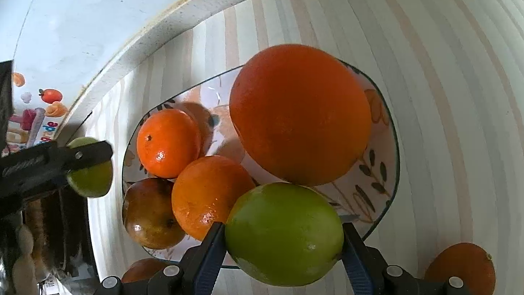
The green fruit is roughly 0.057 m across.
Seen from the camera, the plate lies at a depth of 0.129 m.
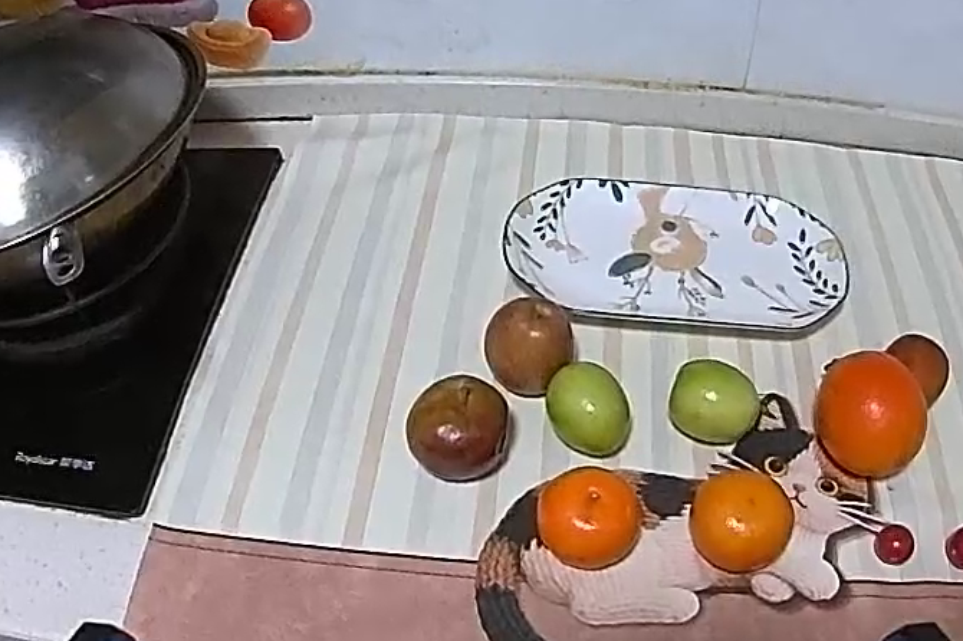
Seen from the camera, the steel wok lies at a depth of 0.533 m.
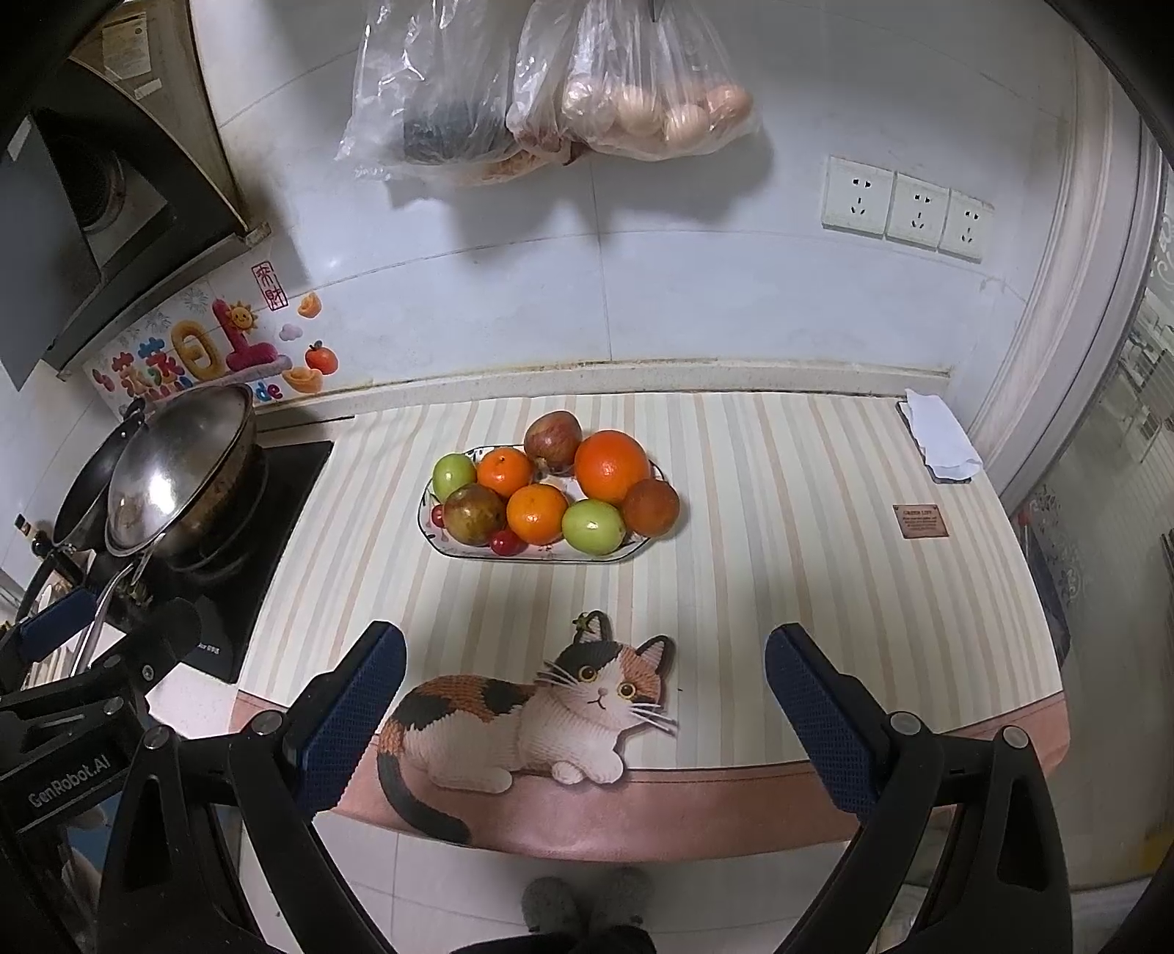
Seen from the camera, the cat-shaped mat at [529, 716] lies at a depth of 0.371 m.
